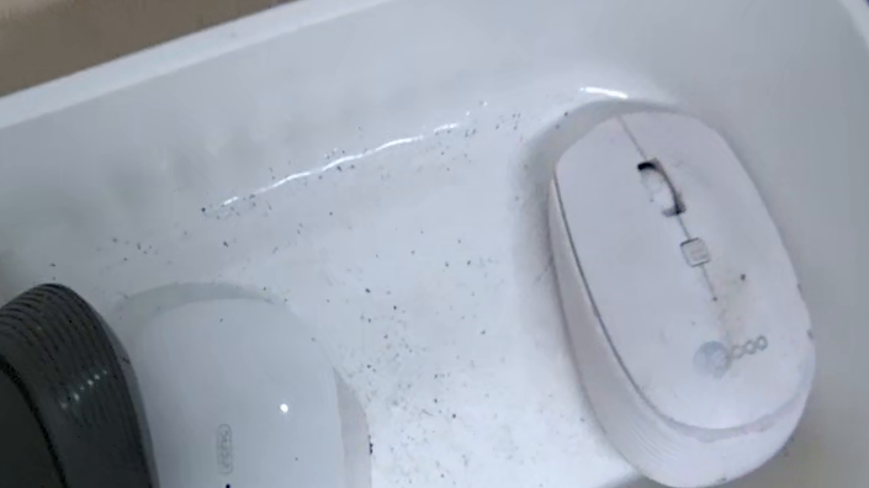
How much jaw opening does the glossy white mouse at pixel (676, 274) require? [centimetres] ~6.2 centimetres
Depth of the glossy white mouse at pixel (676, 274) from the viewer? [centimetres] ~21.5 centimetres
The glossy white mouse at pixel (676, 274) — how long is it? [centimetres] ~9.7 centimetres
